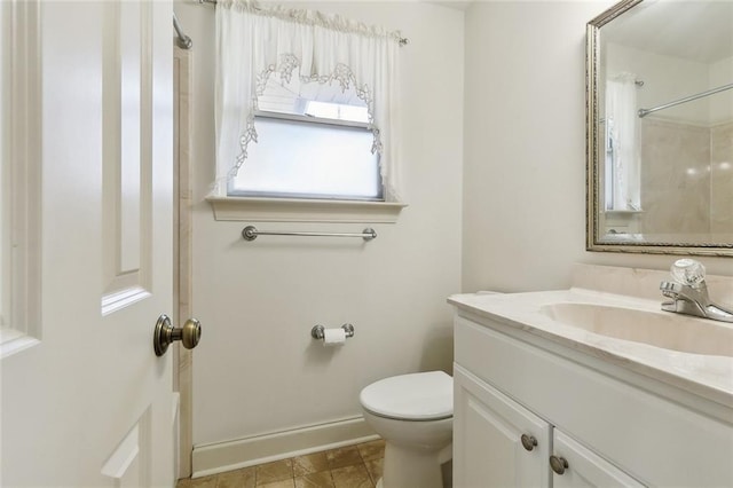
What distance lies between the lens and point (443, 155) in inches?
72.6

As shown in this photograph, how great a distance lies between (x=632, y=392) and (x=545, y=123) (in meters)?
1.16

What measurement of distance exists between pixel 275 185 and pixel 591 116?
4.45 feet

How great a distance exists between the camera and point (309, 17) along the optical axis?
4.98 feet

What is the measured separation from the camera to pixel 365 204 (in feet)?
5.39

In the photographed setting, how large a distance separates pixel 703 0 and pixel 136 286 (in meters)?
1.55

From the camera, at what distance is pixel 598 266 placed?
3.65 feet

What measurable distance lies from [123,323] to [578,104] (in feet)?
4.98

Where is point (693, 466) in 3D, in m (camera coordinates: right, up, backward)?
(0.46, -0.32, -0.45)

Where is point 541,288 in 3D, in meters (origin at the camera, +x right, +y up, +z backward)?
(0.75, -0.19, -1.38)

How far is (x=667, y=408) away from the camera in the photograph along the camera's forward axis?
0.48 meters

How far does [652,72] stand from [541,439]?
1.14 meters

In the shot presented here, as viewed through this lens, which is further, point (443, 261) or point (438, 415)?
point (443, 261)

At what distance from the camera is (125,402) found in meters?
0.44

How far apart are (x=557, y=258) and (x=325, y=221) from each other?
1.05 metres

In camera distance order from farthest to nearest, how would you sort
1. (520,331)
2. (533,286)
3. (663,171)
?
(533,286)
(663,171)
(520,331)

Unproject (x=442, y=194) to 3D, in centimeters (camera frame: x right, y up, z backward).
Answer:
(44, 29, -184)

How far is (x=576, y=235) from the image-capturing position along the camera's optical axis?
122 cm

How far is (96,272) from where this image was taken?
1.22ft

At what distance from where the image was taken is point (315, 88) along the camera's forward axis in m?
1.63

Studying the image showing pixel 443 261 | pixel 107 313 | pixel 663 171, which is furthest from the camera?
pixel 443 261

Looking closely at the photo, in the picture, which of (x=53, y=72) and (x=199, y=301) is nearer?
(x=53, y=72)
